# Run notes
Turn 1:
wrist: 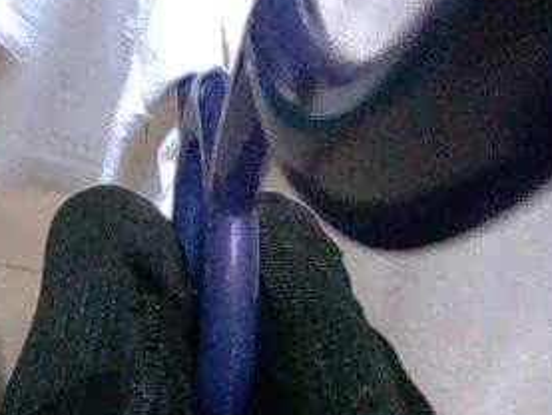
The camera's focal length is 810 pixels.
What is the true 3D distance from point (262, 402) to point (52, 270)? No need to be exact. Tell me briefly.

Straight line: 1 inch.

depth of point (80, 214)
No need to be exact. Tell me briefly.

Close to 3 inches.

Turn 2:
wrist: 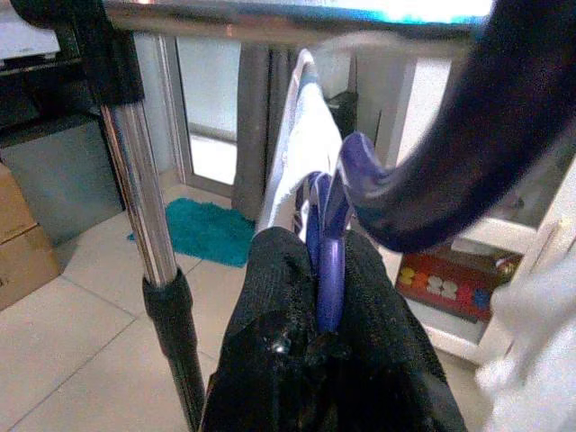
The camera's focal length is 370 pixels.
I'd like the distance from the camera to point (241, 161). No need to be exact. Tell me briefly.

It's about 48 inches away.

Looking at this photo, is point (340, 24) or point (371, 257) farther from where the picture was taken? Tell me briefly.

Point (340, 24) is deeper.

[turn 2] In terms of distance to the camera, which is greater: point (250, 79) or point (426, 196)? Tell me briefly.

Point (250, 79) lies farther out.

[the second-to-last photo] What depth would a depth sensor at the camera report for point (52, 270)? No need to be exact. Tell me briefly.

About 3 inches from the camera.

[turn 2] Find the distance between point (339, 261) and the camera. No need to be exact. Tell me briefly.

Point (339, 261) sits about 3 inches away.

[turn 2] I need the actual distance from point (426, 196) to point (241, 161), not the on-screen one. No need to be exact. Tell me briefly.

roughly 47 inches

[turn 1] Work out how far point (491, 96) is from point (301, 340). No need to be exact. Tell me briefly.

Roughly 1 inch.

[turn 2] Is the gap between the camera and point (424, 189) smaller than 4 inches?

yes

